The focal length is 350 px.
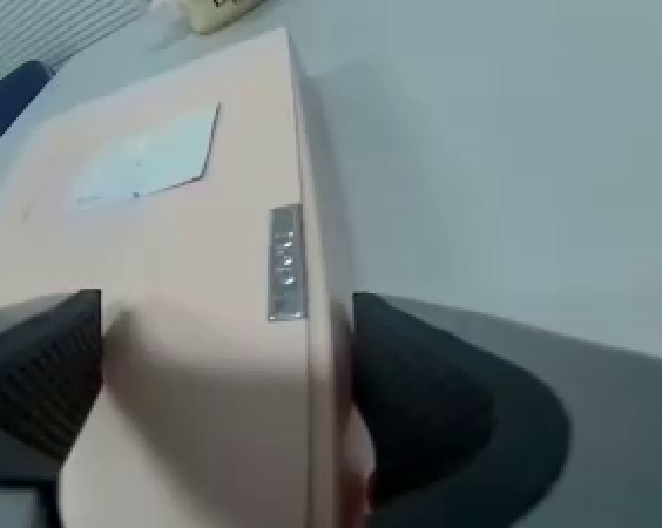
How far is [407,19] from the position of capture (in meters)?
0.238

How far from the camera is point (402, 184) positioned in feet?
0.571

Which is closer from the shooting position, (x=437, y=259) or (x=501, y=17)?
(x=437, y=259)

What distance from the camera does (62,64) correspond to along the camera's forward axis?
66.7cm

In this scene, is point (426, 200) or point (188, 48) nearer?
point (426, 200)

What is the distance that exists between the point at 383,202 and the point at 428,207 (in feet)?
0.068

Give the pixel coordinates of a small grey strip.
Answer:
(285, 261)

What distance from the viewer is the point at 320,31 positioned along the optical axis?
0.272 metres

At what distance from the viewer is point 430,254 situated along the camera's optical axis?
0.155m

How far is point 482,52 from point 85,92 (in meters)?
0.549

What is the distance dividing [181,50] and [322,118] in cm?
29.7

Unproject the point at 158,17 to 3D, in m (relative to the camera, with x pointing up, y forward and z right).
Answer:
(0.472, 0.518, -0.326)

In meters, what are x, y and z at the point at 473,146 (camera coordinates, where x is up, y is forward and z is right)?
(0.052, 0.171, 0.072)

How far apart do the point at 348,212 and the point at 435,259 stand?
0.047 m

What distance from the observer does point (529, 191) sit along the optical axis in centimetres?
15.2

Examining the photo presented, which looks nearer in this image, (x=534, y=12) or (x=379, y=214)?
(x=379, y=214)

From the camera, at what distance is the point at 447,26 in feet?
0.719

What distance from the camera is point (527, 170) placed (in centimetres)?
15.6
